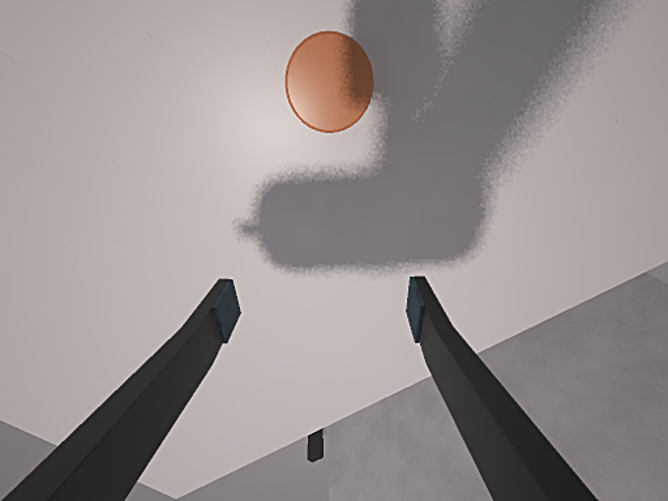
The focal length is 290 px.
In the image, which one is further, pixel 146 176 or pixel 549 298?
pixel 549 298

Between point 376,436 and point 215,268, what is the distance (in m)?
0.52

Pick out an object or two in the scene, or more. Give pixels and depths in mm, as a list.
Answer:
- cylinder [329, 81]: 117 mm

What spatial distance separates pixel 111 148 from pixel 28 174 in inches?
1.93

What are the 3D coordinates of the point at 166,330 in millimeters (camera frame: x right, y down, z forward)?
(-118, 57, 205)

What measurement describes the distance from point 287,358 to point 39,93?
20.5 centimetres

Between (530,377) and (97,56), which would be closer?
(97,56)

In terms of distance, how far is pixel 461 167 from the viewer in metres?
0.16

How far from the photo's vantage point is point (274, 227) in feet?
0.56

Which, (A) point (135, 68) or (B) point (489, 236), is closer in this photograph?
(A) point (135, 68)

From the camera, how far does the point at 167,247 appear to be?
174 millimetres

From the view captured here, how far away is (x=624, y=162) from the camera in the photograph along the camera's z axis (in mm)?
161

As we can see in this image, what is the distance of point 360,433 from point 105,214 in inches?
23.03

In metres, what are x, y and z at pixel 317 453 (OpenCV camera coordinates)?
(-0.088, 1.097, 1.567)

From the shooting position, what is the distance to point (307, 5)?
0.12 meters

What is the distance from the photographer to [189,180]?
0.16m

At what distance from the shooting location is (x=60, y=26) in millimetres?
124

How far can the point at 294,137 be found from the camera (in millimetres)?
148
